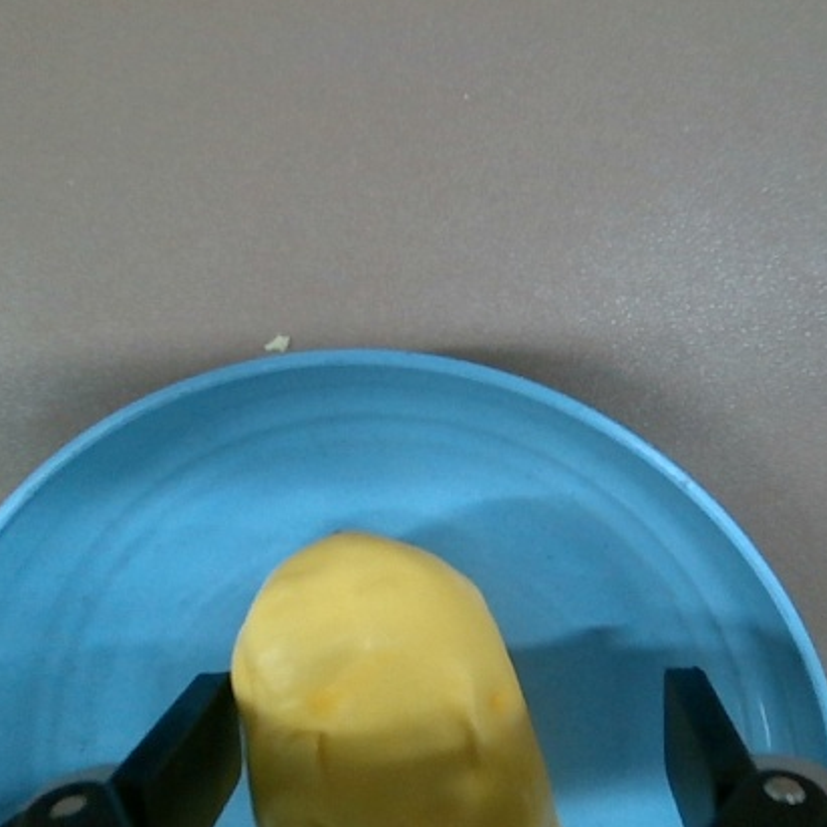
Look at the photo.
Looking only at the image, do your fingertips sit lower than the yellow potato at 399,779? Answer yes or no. No
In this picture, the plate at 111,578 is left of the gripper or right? Left
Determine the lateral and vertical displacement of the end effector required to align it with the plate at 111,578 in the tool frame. 7.6 centimeters left, then 2.1 centimeters up
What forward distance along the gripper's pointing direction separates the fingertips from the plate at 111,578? 1.2 centimeters
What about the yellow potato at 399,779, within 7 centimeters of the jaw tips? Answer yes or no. Yes
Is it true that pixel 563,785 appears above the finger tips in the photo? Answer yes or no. No
